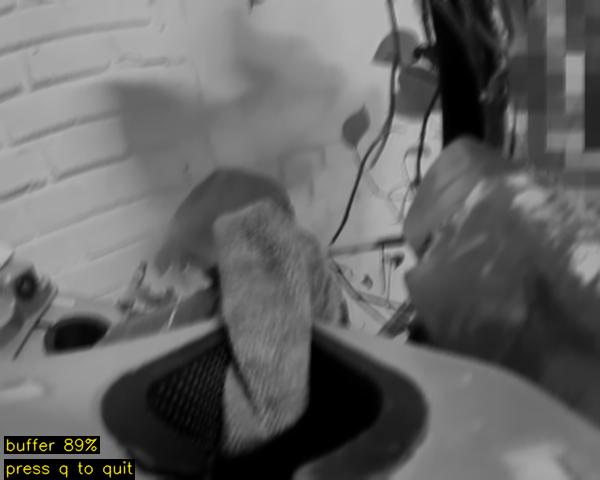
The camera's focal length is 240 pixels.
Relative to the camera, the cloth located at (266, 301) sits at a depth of 87 mm.
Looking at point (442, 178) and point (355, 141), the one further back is point (355, 141).
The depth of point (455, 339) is 80 mm.
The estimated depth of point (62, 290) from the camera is 265 mm.
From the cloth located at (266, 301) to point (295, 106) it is 447 mm.
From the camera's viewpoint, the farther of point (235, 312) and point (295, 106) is point (295, 106).
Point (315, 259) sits 107 mm from the camera.
